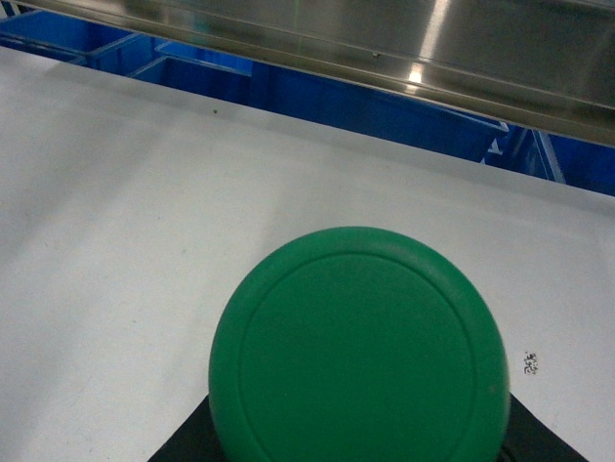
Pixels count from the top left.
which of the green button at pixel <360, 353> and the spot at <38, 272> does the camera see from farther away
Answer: the spot at <38, 272>
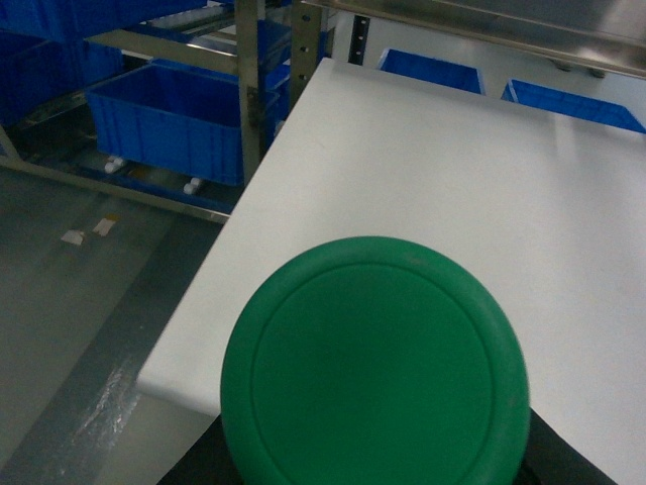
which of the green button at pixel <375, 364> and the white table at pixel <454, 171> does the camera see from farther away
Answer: the white table
